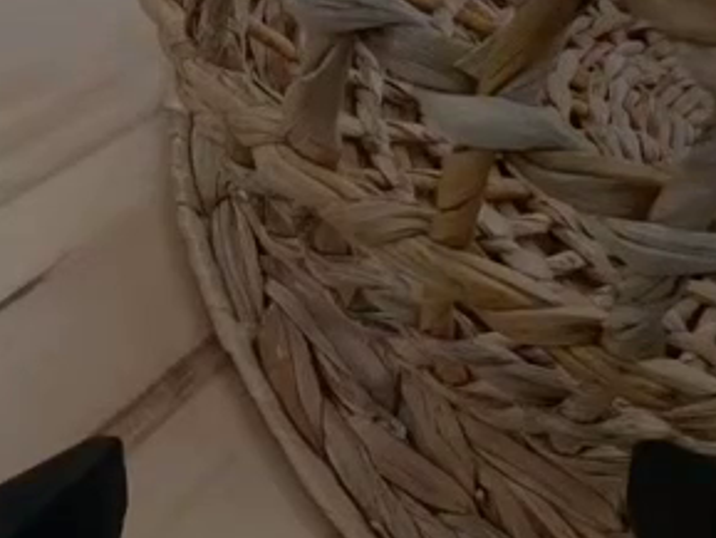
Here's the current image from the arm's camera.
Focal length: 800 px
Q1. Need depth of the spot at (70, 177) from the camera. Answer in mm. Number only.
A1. 219

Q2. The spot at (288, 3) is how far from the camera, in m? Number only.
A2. 0.102

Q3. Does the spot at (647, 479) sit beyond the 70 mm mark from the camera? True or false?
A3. True.

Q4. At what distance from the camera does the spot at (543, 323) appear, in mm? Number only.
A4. 111

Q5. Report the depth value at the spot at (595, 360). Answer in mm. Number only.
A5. 109

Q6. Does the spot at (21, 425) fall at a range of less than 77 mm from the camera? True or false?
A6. False.

